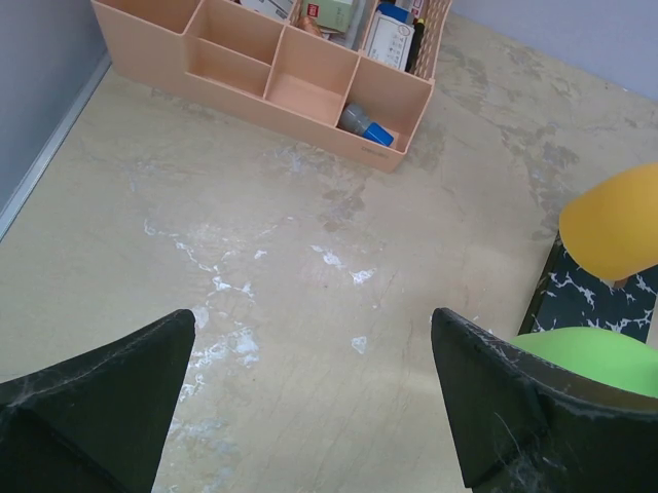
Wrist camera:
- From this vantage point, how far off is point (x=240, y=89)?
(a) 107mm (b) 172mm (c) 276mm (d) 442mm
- (d) 442mm
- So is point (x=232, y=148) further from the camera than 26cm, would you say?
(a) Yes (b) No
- (a) Yes
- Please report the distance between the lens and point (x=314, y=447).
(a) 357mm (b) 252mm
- (a) 357mm
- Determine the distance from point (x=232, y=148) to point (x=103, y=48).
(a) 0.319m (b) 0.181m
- (b) 0.181m
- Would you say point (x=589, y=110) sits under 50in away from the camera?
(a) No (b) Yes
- (b) Yes
